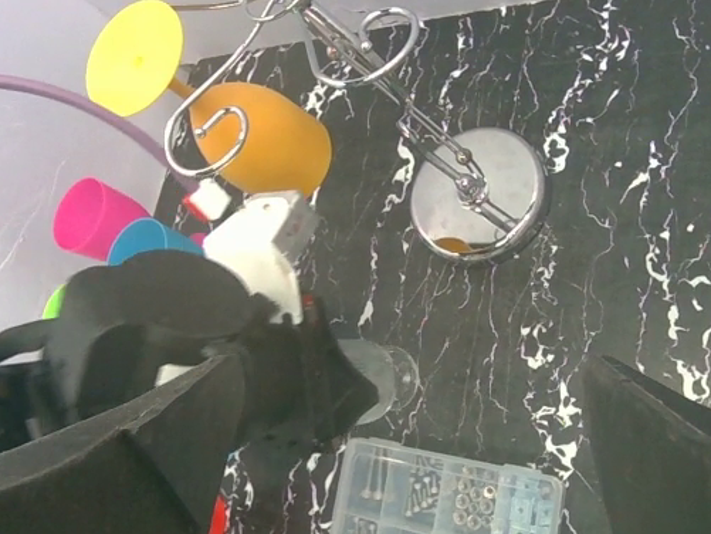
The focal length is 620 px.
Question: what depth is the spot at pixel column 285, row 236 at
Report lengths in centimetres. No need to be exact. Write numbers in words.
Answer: Thirty-five centimetres.

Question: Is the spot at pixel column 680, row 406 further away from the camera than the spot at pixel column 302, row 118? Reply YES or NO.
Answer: NO.

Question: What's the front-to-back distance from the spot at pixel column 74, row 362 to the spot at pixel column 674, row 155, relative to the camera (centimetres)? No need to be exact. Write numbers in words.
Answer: Twenty-eight centimetres.

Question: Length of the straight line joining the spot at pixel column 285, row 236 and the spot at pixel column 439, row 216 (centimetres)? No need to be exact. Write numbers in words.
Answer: Thirty centimetres.

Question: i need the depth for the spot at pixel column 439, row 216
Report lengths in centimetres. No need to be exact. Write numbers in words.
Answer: Sixty-two centimetres.

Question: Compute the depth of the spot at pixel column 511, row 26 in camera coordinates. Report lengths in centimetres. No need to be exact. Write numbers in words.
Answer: Sixty-six centimetres.

